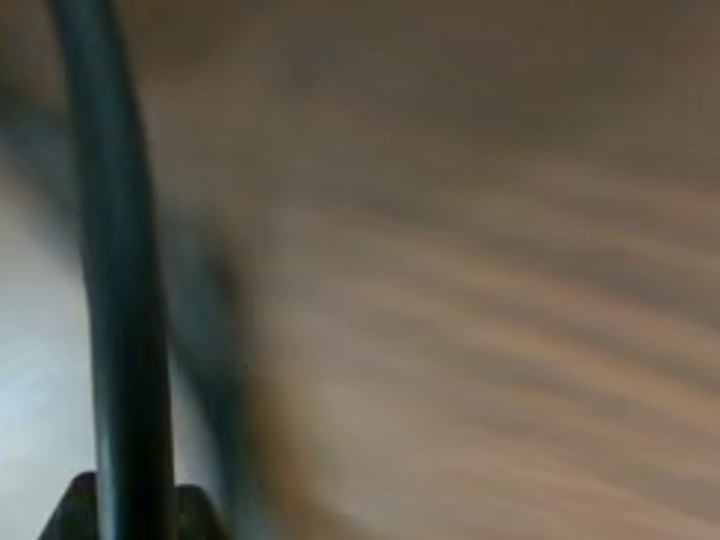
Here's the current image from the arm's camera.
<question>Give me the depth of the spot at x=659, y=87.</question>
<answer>6.0 inches.</answer>
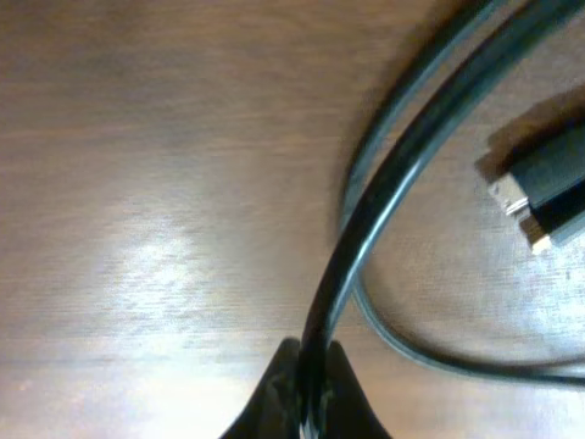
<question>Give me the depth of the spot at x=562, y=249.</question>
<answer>5.3 inches.</answer>
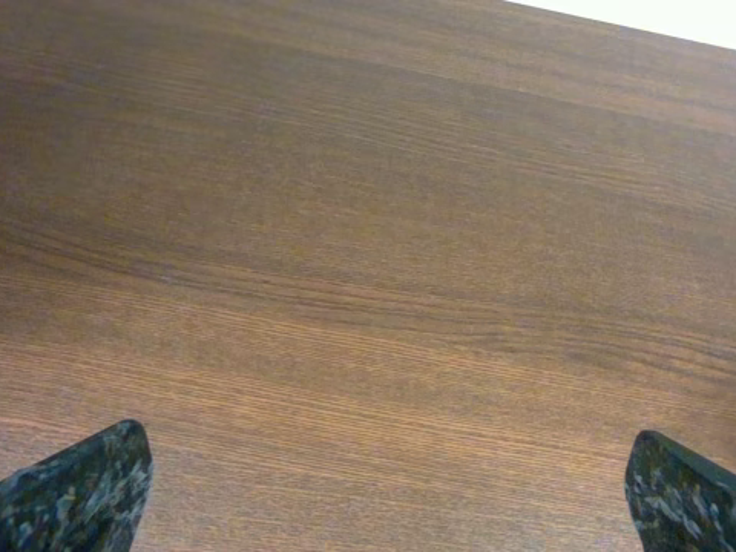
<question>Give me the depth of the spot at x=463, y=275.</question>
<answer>15.0 inches.</answer>
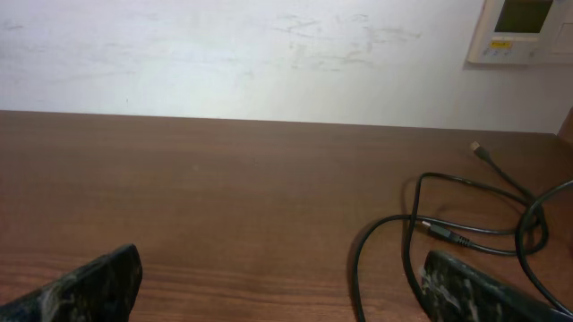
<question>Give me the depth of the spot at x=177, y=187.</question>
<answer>16.5 inches.</answer>
